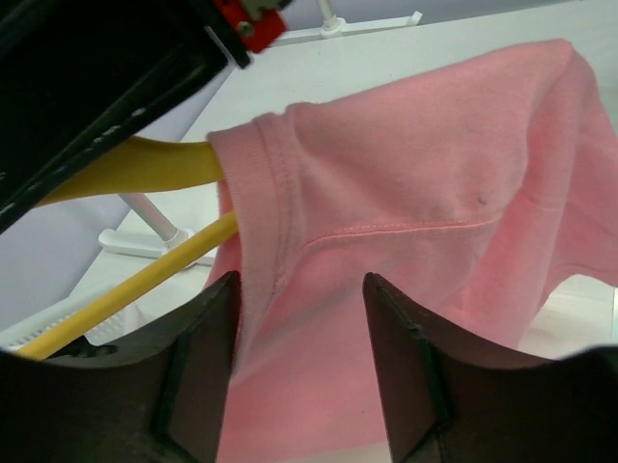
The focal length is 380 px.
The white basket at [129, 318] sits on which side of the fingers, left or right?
left

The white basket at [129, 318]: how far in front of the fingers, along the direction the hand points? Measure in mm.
97

